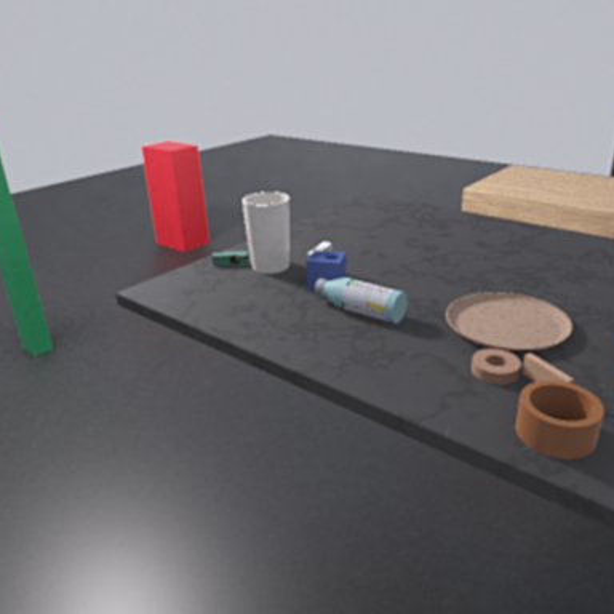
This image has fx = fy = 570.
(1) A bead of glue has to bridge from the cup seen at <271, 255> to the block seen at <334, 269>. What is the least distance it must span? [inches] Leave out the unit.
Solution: 3.2
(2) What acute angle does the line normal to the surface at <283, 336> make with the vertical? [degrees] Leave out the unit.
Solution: 0
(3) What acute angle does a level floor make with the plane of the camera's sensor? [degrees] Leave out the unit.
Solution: 63
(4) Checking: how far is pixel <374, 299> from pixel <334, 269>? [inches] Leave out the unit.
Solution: 5.6
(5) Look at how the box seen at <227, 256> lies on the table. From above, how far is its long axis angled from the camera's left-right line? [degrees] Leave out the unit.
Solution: 4
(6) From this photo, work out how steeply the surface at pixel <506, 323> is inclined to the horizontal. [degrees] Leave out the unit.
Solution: 0
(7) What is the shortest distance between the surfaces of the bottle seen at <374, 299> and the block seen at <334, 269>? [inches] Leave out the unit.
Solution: 0.9
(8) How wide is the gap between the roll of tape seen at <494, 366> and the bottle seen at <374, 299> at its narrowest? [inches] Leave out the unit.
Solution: 6.5
